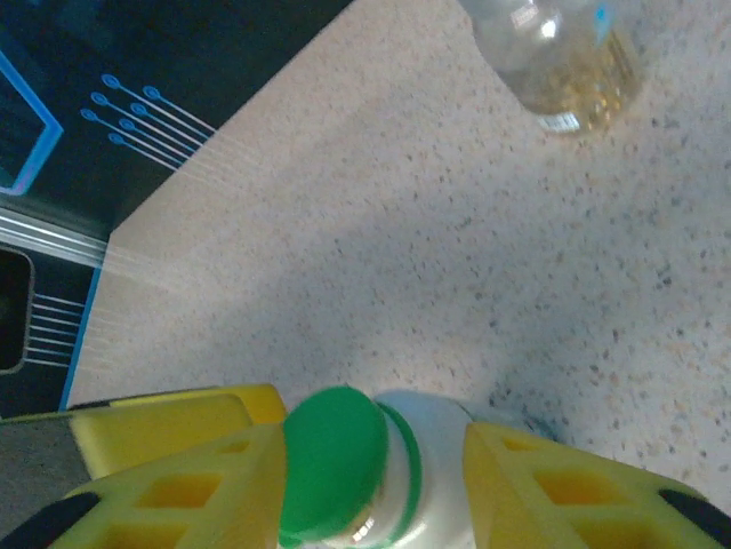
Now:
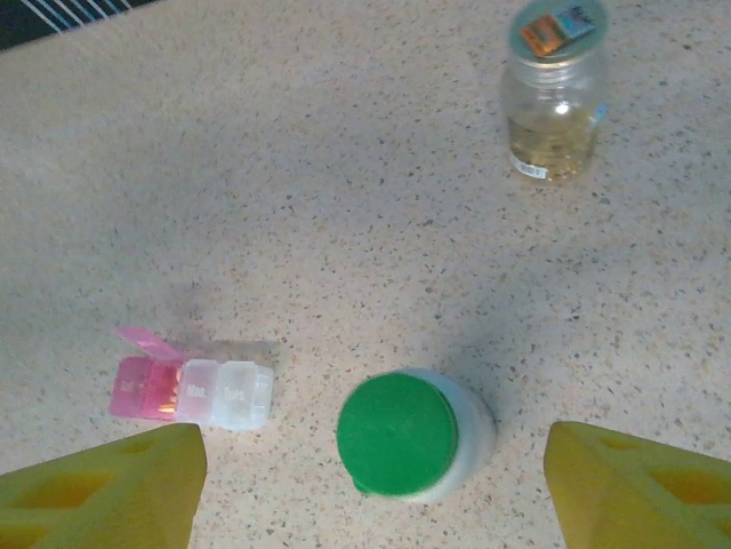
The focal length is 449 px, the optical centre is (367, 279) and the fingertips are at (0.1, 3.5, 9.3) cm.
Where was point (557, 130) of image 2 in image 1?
[556, 59]
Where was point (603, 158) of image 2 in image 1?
[657, 76]
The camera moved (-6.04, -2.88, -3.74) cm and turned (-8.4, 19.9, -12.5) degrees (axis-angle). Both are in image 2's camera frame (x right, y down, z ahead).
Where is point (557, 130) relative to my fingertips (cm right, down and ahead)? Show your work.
In image 1: (556, 59)
Lens distortion: small
Without the rotation = (556, 59) rotated by (8.4, -19.9, 12.5) degrees = (446, 28)
Shift in x = 446 - 557 = -111 px
Pixels from centre = 446 - 367 = 79 px
Depth = (focal length × move right - pixels from centre × move ahead) / shift = (449 × (-6.04) - 79 × (-3.74)) / (-111) = (-2711.96 - (-295.46)) / (-111) = -2416.5 / (-111) = 21.8 cm
Right of the camera ≈ 9.4 cm
Down from the camera ≈ -7.3 cm
From the fingertips = (right, down, depth) - fingertips = (9.4, -7.3, 21.8) - (0.1, 3.5, 9.3) = (9.3, -10.8, 12.5) cm
Is that point where the fingertips would close? no
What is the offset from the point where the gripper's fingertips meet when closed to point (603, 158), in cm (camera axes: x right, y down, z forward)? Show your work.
In image 1: (657, 76)
Lens distortion: small
Without the rotation = (657, 76) rotated by (8.4, -19.9, 12.5) degrees = (520, 79)
Shift in x = 520 - 603 = -83 px
Pixels from centre = 520 - 367 = 153 px
Depth = (focal length × move right - pixels from centre × move ahead) / shift = (449 × (-6.04) - 153 × (-3.74)) / (-83) = (-2711.96 - (-572.22)) / (-83) = -2139.74 / (-83) = 25.8 cm
Right of the camera = (x - centre x) × depth / focal length = (603 - 367) × 25.8 / 449 = 13.6 cm
Down from the camera = (y - centre y) × depth / focal length = (158 - 279) × 25.8 / 449 = -7.0 cm
From the fingertips = (right, down, depth) - fingertips = (13.6, -7.0, 25.8) - (0.1, 3.5, 9.3) = (13.5, -10.5, 16.5) cm
Is that point where the fingertips would close? no
